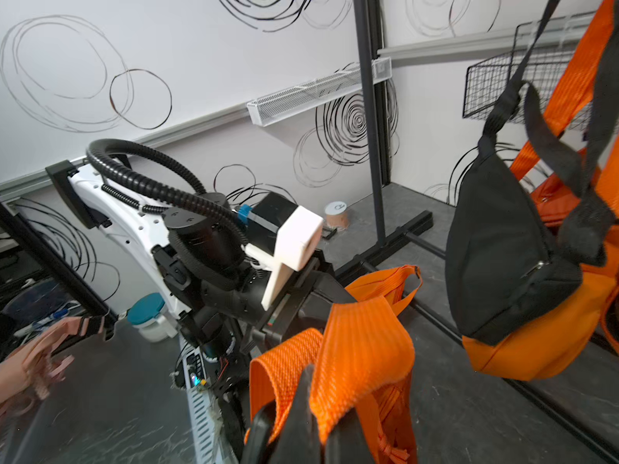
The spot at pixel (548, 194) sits 13.5 inches from the camera.
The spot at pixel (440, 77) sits 28.0 inches from the camera.
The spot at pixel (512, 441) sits 14.0 inches from the camera.
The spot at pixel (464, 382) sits 16.7 inches from the camera.
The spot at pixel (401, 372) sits 3.8 inches from the camera.
